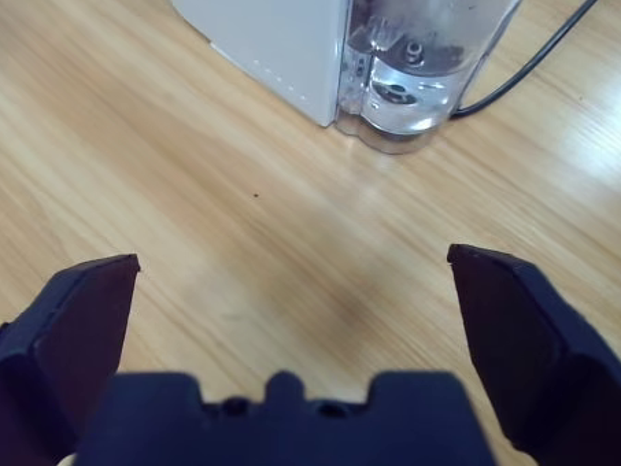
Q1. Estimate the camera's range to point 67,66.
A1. 34.1 centimetres

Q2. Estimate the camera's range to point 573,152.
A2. 31.8 centimetres

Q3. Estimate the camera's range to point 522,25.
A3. 35.8 centimetres

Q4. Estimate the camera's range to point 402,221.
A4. 29.7 centimetres

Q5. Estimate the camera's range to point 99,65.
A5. 34.1 centimetres

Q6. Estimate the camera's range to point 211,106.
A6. 32.9 centimetres

